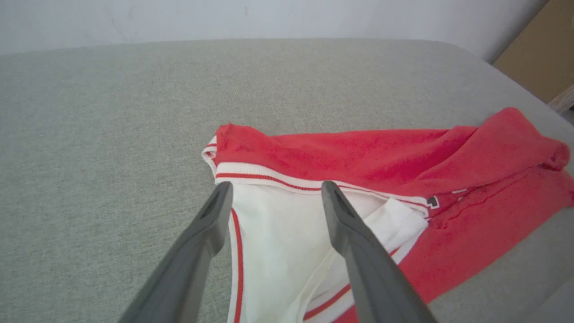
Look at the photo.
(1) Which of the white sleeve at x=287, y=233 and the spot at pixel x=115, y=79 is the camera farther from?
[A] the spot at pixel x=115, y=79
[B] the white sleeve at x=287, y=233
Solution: A
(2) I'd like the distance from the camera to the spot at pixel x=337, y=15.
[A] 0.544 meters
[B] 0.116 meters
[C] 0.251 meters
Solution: A
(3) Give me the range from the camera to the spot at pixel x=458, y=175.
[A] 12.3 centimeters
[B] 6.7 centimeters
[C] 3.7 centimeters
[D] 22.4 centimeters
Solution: D
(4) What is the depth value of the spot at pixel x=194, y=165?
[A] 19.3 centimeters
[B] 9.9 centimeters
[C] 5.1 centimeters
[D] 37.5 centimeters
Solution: A
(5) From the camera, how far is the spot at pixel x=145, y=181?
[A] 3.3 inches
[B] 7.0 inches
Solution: B
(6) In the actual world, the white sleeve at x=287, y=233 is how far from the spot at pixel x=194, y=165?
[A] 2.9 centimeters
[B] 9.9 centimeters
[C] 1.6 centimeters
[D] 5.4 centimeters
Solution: B
